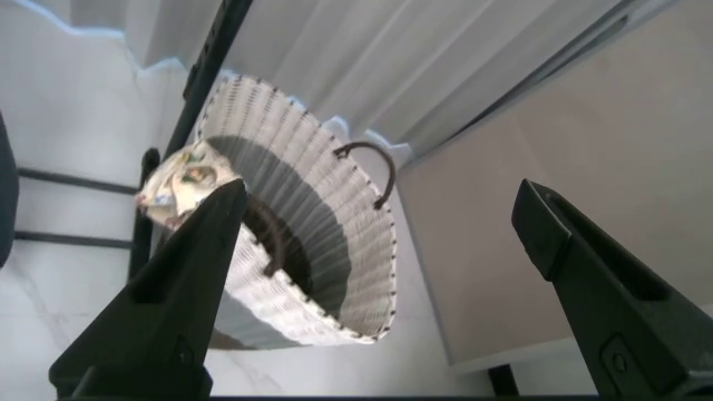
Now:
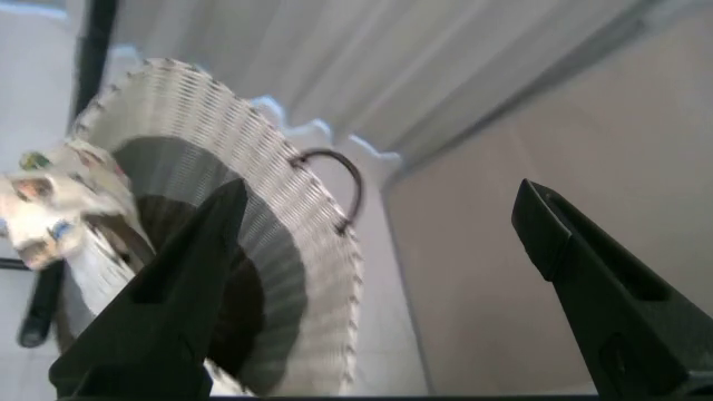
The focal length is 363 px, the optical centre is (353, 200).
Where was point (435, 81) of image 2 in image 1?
[441, 78]
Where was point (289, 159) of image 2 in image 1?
[334, 151]
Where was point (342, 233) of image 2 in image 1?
[379, 208]
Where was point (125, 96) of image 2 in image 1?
[215, 106]
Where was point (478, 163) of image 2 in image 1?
[482, 149]
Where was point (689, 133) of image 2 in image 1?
[661, 116]
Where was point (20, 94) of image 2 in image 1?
[97, 106]
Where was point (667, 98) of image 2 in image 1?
[644, 87]
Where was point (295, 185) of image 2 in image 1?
[338, 171]
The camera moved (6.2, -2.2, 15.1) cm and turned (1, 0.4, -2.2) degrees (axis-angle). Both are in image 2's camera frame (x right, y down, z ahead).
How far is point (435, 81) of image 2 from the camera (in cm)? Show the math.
In image 1: (441, 78)
Lens distortion: small
Corrected for the turn = (441, 78) rotated by (-1, -0.4, 2.2) degrees = (442, 89)
Shift in y = 89 - 81 = 8 px, too small to triangulate
Depth by eye ≈ 119.4 cm
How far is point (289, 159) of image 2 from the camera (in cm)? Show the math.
In image 1: (334, 151)
Lens distortion: small
Corrected for the turn = (334, 151) rotated by (-1, -0.4, 2.2) degrees = (333, 157)
Shift in x = 333 - 289 = 44 px
Pixels from centre = 333 - 353 = -20 px
Depth = (focal length * move right - pixels from centre * move ahead) / shift = (363 * 6.2 - (-20) * 15.1) / 44 = (2250.6 - (-302)) / 44 = 2552.6 / 44 = 58.0 cm
